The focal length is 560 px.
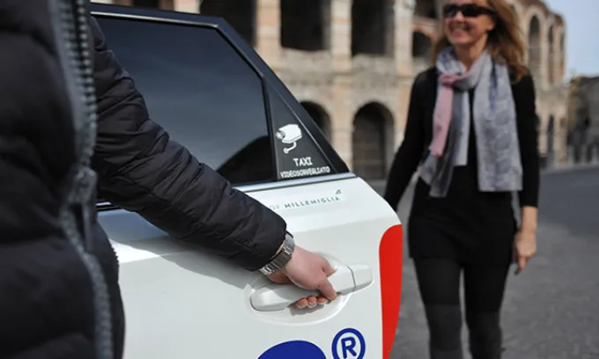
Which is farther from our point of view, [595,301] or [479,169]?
[595,301]

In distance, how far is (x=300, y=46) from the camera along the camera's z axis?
20.8m

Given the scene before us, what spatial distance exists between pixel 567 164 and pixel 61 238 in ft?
104

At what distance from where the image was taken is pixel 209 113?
1.63m

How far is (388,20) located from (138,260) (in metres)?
18.8

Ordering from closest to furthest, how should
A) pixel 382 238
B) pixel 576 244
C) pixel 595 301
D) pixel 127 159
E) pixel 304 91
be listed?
pixel 127 159 → pixel 382 238 → pixel 595 301 → pixel 576 244 → pixel 304 91

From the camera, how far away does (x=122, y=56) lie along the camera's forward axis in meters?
1.57

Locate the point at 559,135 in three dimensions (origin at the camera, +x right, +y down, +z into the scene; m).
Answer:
(13.46, -2.26, 29.14)

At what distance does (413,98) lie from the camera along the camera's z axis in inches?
106

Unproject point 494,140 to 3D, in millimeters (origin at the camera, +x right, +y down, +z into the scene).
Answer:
(847, -170, 2445)

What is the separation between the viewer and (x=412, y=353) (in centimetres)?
366

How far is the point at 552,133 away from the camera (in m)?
28.5

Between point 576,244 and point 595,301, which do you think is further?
point 576,244

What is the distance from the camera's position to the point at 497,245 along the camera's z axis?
8.08ft

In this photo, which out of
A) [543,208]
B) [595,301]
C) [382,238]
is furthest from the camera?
[543,208]

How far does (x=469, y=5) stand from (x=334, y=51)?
49.3 feet

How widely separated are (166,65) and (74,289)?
0.98 metres

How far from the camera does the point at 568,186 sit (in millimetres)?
15352

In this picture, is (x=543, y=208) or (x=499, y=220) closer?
(x=499, y=220)

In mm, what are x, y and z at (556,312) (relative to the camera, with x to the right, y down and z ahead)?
(2024, 1052, 4441)

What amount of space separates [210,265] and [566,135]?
34965mm

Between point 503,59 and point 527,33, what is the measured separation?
2628cm

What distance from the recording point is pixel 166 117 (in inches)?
62.4
